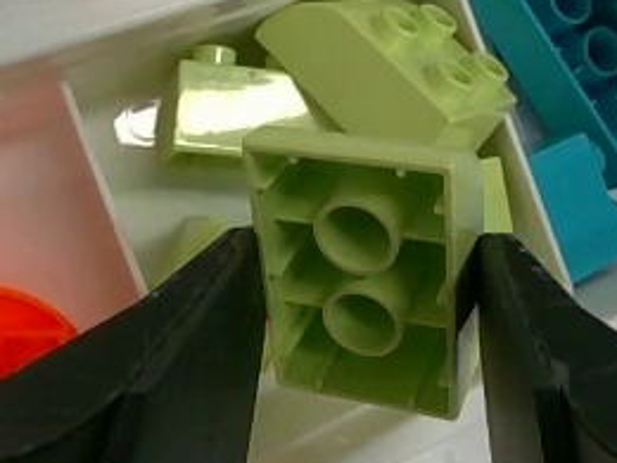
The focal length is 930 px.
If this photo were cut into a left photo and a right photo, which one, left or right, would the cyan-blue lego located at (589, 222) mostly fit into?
right
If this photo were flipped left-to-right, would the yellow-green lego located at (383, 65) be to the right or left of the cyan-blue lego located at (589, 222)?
right
